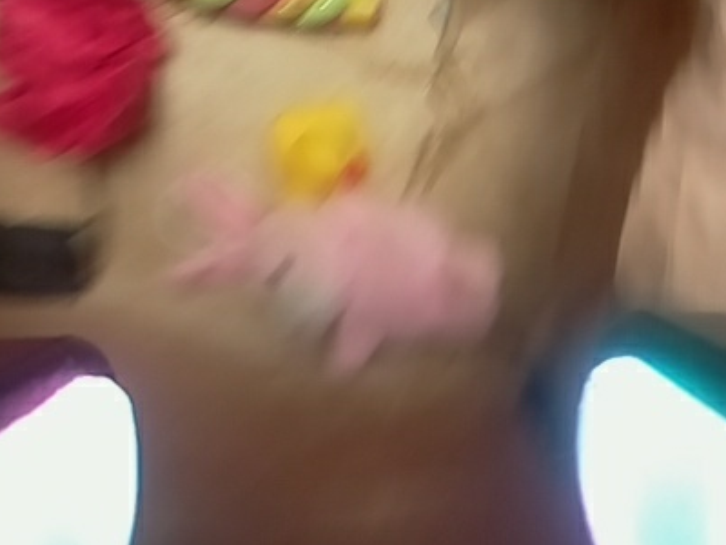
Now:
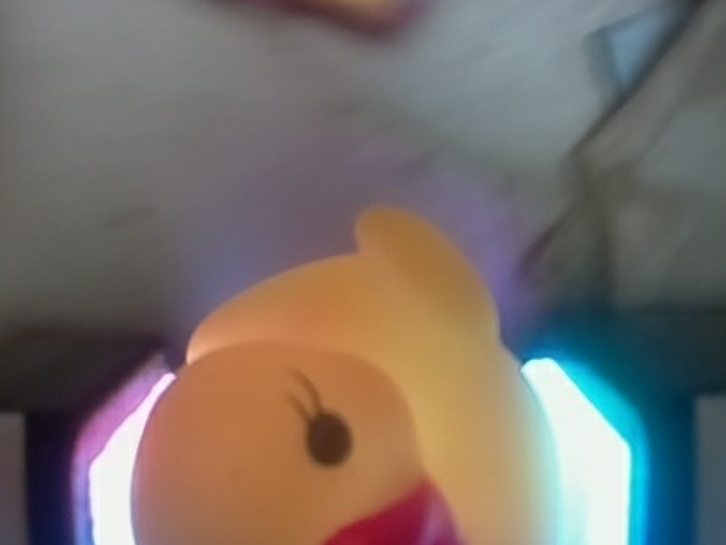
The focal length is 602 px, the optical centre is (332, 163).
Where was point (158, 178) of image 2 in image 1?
[283, 83]
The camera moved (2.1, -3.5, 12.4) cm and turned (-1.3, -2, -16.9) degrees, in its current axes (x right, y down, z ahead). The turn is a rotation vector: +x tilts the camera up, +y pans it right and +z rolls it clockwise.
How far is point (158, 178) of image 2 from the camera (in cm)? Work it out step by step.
Same point in image 1: (283, 83)
Lens distortion: small
Without the rotation = (283, 83) rotated by (1.3, 2, 16.9) degrees = (331, 62)
Shift in x = 331 - 158 = 173 px
Pixels from centre = 331 - 332 = -1 px
Depth = (focal length * move right - pixels from centre * move ahead) / shift = (602 * 2.1 - (-1) * 12.4) / 173 = (1264.2 - (-12.4)) / 173 = 1276.6 / 173 = 7.4 cm
